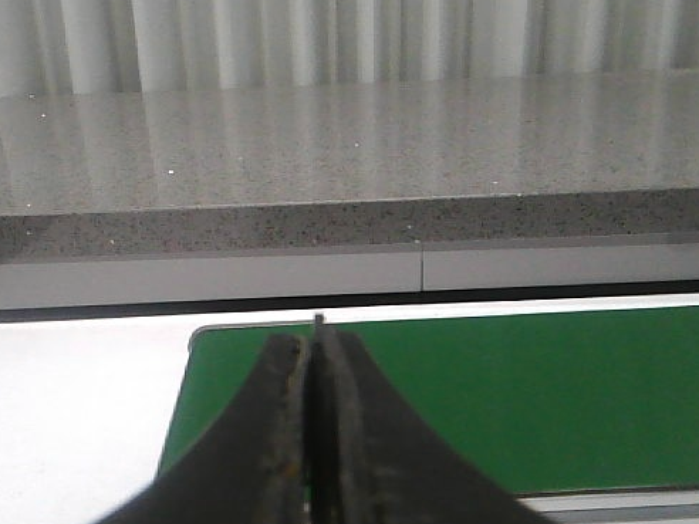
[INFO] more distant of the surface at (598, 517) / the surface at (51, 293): the surface at (51, 293)
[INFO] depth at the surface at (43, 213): 551 millimetres
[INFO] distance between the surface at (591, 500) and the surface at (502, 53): 815 millimetres
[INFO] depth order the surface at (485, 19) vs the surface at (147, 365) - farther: the surface at (485, 19)
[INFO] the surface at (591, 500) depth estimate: 297 millimetres
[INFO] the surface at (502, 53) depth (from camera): 1000 millimetres
